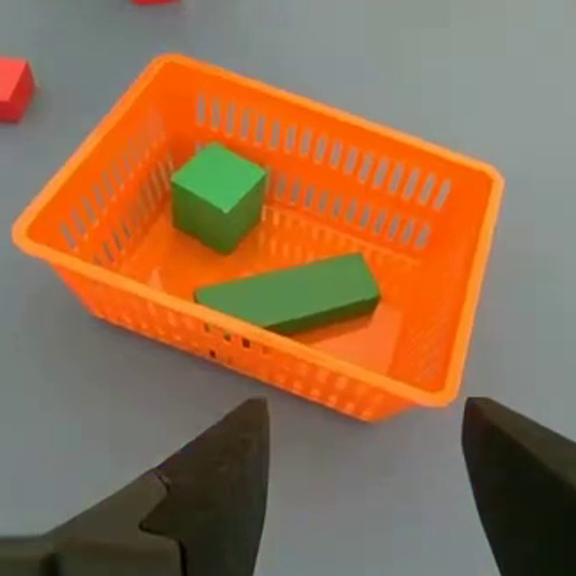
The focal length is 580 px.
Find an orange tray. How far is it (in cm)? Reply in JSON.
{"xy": [273, 249], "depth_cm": 25.6}
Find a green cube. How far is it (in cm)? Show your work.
Pixel: (218, 192)
Opposite edges: (175, 173), (259, 219)
Size in the image = √((259 - 175)² + (219 - 173)²) = 96 px
Real size ≈ 4.1 cm
Depth = focal length · real size / size in the image = 580 · 4.1 / 96 = 24.8 cm
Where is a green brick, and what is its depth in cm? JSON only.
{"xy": [288, 295], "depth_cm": 22.5}
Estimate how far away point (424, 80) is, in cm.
33.9
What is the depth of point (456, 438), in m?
0.22
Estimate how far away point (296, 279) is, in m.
0.23
